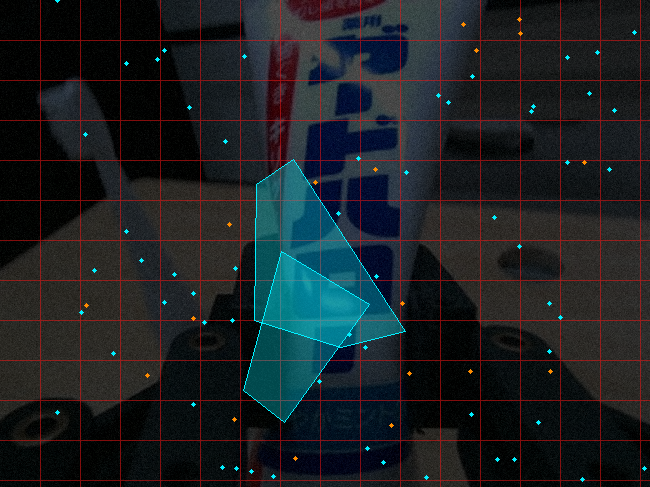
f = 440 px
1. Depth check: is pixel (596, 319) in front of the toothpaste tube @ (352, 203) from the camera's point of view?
no
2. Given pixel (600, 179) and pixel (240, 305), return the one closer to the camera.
pixel (240, 305)
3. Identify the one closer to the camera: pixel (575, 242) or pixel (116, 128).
pixel (575, 242)
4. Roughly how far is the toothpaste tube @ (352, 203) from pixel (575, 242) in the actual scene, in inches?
14.7 in
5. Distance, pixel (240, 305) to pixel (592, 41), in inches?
51.7 in
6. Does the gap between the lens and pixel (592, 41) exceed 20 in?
yes
